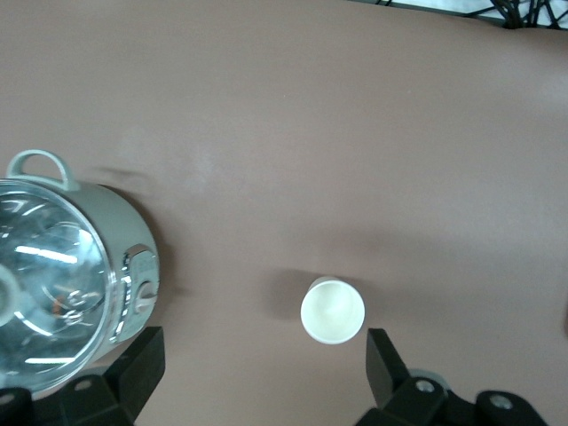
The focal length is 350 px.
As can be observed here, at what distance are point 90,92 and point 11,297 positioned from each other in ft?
1.011

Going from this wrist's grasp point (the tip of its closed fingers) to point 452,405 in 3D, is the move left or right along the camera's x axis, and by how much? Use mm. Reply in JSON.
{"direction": "right", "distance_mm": 59}

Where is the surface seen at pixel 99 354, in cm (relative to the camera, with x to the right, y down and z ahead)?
(-22.2, 16.3, 40.4)

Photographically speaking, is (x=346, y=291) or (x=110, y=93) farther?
(x=110, y=93)

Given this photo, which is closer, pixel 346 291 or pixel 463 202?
pixel 346 291

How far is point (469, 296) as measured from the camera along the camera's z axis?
0.492 metres

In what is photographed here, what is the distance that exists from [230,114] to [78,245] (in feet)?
0.906

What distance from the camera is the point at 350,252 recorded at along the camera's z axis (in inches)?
19.54

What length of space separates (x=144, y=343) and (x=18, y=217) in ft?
1.319

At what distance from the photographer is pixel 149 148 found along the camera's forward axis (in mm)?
502

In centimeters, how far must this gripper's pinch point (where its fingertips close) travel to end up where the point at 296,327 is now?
35.4

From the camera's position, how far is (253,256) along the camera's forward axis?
1.647ft

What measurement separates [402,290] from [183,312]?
0.323m

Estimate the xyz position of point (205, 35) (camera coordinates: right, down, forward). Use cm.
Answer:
(-11.8, -26.2, 49.4)

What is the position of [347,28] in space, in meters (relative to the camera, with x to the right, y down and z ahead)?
(0.086, -0.267, 0.486)

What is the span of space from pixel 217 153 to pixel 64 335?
12.46 inches

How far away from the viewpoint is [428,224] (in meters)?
0.491

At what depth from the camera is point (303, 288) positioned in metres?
0.501

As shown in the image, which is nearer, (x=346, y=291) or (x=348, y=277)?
(x=346, y=291)

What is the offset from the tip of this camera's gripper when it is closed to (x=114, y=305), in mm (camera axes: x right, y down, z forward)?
(-182, 37, 218)

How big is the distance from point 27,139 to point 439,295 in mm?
649

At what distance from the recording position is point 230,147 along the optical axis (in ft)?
1.634

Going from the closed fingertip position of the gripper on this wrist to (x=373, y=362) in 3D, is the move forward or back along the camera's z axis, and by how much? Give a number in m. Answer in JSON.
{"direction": "back", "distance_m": 0.027}

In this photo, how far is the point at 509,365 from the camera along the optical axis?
19.39 inches

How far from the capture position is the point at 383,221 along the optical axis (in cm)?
49.3
